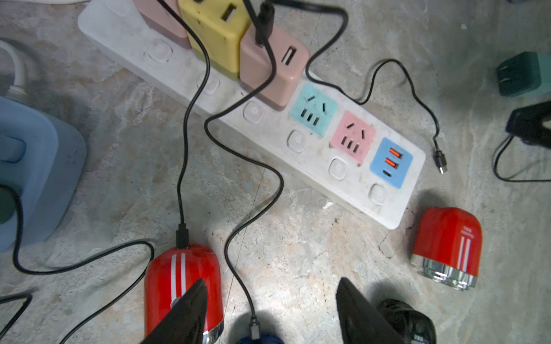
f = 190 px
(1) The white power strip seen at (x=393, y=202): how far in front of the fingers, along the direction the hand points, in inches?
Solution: 3.1 inches.
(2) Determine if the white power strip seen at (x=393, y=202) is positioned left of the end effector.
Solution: No.
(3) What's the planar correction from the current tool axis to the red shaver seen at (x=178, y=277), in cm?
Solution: 6.7 centimetres left / 3.5 centimetres down.
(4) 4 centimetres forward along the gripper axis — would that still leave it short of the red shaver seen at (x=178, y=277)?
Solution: No.
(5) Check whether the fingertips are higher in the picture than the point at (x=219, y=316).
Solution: Yes.
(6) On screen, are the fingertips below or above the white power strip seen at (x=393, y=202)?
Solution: Below.
